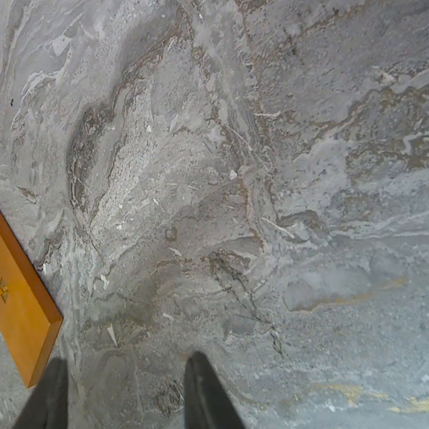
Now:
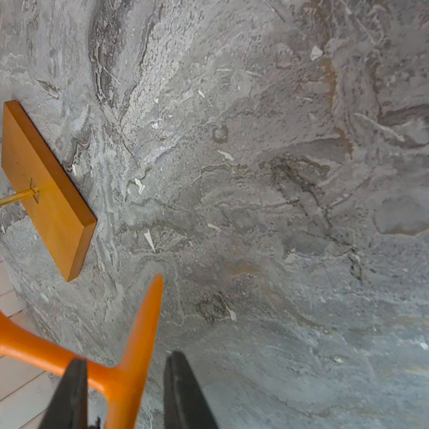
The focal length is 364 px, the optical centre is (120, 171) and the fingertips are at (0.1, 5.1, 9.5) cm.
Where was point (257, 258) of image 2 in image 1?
[203, 343]
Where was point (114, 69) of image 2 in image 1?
[87, 180]
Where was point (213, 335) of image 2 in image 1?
out of view
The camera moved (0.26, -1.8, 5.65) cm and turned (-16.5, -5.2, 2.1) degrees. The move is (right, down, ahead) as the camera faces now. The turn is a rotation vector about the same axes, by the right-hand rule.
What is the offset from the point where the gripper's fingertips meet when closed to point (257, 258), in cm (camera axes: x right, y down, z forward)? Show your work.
In image 1: (203, 343)
Lens distortion: small, but non-square pixels can throw off triangulation
Estimated depth ≈ 24.8 cm
Right of the camera ≈ 9.3 cm
Down from the camera ≈ 5.6 cm
Offset = (right, down, depth) − fingertips = (9.3, 5.6, 24.8) − (0.1, 5.1, 9.5) = (9.2, 0.5, 15.3) cm
Is that point where the fingertips would close? no
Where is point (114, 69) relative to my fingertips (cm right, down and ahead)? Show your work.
In image 1: (87, 180)
Lens distortion: small
With the camera's turn undone = (87, 180) rotated by (16.5, 5.2, -2.1) degrees = (118, 74)
Disparity in y = 74 − 69 = 5 px, too small to triangulate
Estimated depth ≈ 32.3 cm
Right of the camera ≈ -0.6 cm
Down from the camera ≈ -8.4 cm
Offset = (right, down, depth) − fingertips = (-0.6, -8.4, 32.3) − (0.1, 5.1, 9.5) = (-0.7, -13.5, 22.8) cm
Is that point where the fingertips would close? no
